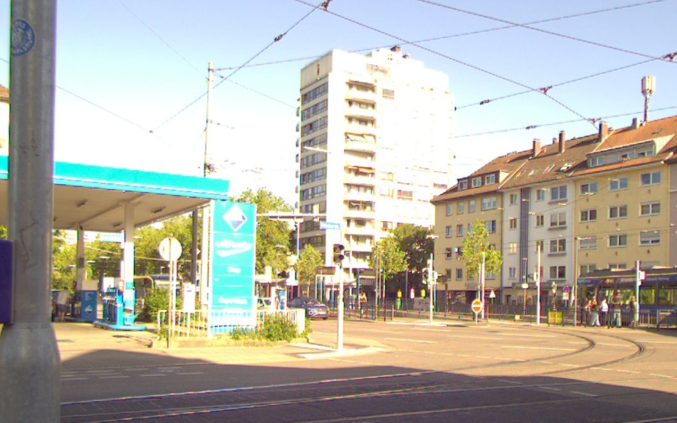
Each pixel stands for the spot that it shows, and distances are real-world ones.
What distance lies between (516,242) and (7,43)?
80869 millimetres

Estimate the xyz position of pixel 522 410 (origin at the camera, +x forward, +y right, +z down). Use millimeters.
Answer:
(7878, 2145, 2238)

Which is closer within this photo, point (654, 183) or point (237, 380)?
point (237, 380)

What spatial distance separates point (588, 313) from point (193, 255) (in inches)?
862

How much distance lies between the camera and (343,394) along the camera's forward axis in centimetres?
897

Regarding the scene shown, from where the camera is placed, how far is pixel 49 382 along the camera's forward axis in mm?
10258

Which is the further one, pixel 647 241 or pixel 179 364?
pixel 647 241

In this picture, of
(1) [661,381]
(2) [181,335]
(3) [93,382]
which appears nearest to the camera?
(3) [93,382]

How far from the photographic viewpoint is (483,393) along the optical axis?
9157mm

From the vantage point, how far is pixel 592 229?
71029mm

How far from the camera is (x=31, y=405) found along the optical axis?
7717 millimetres

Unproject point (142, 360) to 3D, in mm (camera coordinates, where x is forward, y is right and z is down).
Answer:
(14540, -4240, 3088)

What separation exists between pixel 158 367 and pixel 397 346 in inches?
305

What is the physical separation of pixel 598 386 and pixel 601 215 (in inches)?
2521

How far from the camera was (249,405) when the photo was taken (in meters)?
7.90

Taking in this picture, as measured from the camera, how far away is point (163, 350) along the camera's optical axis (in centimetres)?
1598

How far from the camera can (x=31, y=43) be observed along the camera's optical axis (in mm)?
1762

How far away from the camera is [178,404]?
8.06 m

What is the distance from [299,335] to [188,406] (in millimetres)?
12558

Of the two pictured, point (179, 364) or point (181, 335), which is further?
point (181, 335)

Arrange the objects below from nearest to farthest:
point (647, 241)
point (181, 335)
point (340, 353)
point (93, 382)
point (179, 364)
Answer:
point (93, 382)
point (179, 364)
point (340, 353)
point (181, 335)
point (647, 241)

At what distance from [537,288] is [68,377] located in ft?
236

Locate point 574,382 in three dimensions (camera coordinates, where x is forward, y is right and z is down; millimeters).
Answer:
(10601, 3696, 2583)
